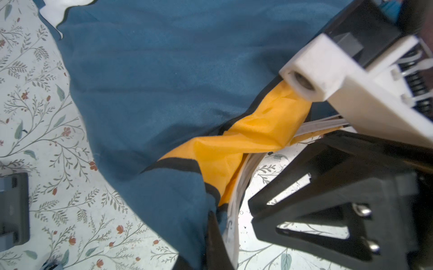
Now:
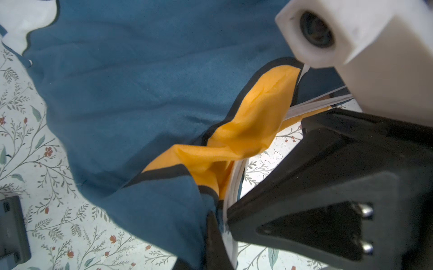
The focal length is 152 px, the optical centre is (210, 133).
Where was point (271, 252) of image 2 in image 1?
[284, 260]
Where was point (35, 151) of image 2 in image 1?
[53, 129]
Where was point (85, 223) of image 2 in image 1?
[93, 209]
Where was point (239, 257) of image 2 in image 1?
[249, 262]
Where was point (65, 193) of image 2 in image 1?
[77, 175]
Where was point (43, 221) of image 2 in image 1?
[48, 202]
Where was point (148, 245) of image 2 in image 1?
[156, 239]
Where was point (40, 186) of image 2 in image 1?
[51, 166]
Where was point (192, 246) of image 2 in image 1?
on the gripper
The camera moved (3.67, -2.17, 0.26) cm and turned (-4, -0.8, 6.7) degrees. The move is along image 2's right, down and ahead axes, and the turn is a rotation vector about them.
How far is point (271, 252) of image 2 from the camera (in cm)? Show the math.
Same point in image 1: (284, 260)
Lens distortion: small, but non-square pixels can throw off triangulation
Estimated depth ≈ 22.0 cm
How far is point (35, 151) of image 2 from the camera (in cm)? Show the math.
Same point in image 1: (53, 129)
Lens distortion: small
Without the rotation = (53, 129) rotated by (4, 0.8, -6.7) degrees = (57, 137)
Shift in x = 57 − 35 = 22 px
Pixels from centre = 57 − 210 = -153 px
Depth = (focal length × move right − pixels from centre × move ahead) / shift = (152 × 3.67 − (-153) × 0.26) / 22 = (557.84 − (-39.78)) / 22 = 597.62 / 22 = 27.2 cm
